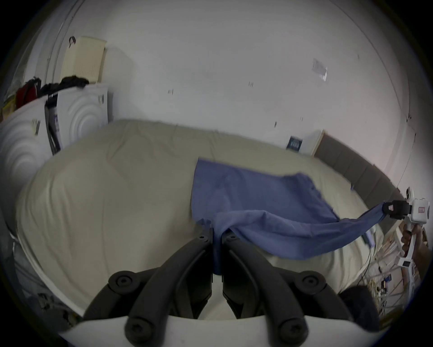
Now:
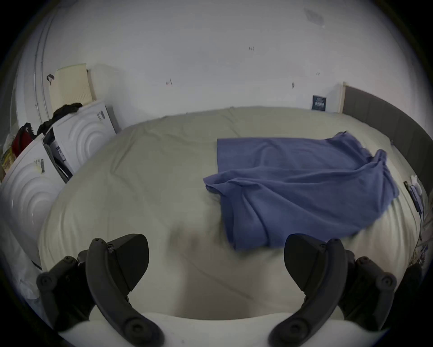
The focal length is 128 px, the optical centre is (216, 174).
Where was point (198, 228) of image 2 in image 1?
[176, 212]
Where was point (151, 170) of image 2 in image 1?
[145, 168]
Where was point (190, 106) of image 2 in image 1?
[181, 118]
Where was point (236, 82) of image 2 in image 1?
[226, 109]
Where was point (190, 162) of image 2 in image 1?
[175, 170]
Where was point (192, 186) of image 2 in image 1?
[175, 187]
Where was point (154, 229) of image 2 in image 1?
[147, 208]
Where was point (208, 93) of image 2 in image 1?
[200, 112]
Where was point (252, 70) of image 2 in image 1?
[242, 103]
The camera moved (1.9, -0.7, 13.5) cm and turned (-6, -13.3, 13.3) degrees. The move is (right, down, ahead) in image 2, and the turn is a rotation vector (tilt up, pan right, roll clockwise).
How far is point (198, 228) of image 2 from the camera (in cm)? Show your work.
Match in image 1: (176, 212)
Lens distortion: small
Corrected for the turn = (176, 212) rotated by (6, 13.3, -13.3) degrees = (215, 201)
Shift in y = 201 - 228 = -27 px
Pixels from centre = 201 - 174 = 27 px
Depth = (focal length * move down - pixels from centre * move ahead) / shift = (128 * (-0.7) - 27 * 13.5) / (-27) = (-89.6 - 364.5) / (-27) = -454.1 / (-27) = 16.8 cm
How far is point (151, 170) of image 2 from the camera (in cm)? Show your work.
Match in image 1: (145, 168)
Lens distortion: too large to triangulate
Depth by eye ≈ 30.6 cm
